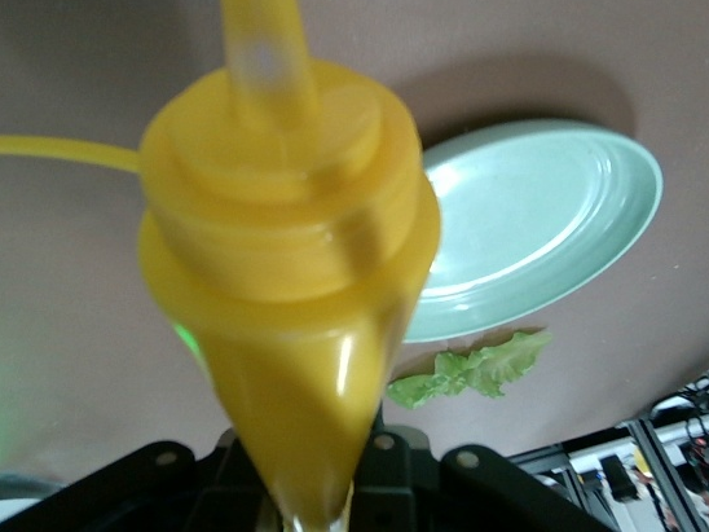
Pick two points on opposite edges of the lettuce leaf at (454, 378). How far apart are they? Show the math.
Actual span ≈ 15.5 cm
Opposite edges: (389, 396), (539, 356)
Span in the image = √((539 − 389)² + (396 − 356)²) = 155 px
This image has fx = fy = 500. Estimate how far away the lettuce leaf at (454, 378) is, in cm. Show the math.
Distance = focal length × actual span / span in the image = 500 × 15.5 / 155 = 50.0 cm
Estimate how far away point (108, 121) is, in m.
0.187
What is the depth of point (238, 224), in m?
0.063
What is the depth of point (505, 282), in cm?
35.5
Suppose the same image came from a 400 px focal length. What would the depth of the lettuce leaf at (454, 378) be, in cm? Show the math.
Distance = focal length × actual span / span in the image = 400 × 15.5 / 155 = 40.0 cm
